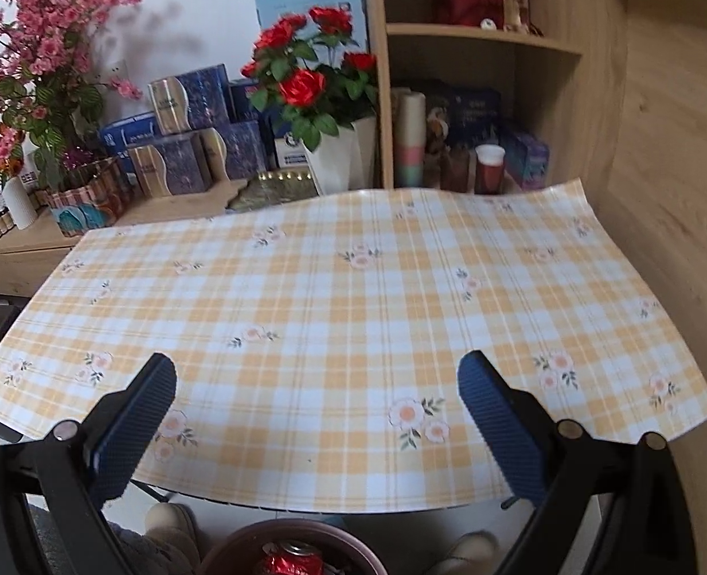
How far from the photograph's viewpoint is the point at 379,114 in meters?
0.65

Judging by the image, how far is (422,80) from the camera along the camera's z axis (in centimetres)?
83.0

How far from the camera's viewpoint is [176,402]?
38.0cm

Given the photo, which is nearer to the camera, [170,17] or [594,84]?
[594,84]

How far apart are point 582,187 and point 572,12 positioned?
0.39 metres

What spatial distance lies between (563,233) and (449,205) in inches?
9.66

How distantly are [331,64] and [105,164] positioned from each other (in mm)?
746

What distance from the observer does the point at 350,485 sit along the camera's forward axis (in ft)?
1.02

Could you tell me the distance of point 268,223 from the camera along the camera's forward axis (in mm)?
675

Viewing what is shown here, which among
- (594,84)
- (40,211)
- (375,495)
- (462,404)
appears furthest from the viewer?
(40,211)

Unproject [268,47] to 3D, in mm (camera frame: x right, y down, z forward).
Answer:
(-139, -411, 491)

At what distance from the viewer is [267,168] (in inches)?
36.23

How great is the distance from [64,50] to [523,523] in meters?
1.76

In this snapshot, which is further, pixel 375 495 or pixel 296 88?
pixel 296 88

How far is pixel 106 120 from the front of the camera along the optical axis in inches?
35.88

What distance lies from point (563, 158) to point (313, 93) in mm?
577

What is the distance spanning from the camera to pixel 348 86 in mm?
574

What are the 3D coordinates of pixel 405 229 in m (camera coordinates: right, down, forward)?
(0.096, -0.104, 0.634)

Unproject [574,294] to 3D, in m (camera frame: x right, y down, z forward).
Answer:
(0.354, 0.017, 0.483)

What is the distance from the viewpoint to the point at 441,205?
2.242 ft

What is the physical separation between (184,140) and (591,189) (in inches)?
40.18

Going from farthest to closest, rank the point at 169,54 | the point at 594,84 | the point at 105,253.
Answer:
the point at 169,54, the point at 105,253, the point at 594,84
